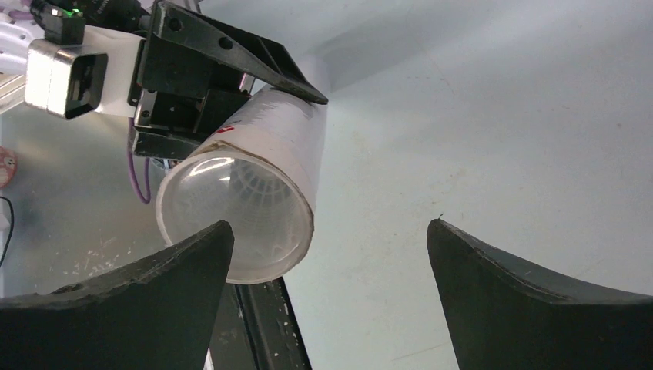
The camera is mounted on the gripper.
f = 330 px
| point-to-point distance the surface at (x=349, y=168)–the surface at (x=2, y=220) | 61 cm |
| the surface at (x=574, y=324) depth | 6 cm |
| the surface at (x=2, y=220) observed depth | 57 cm |
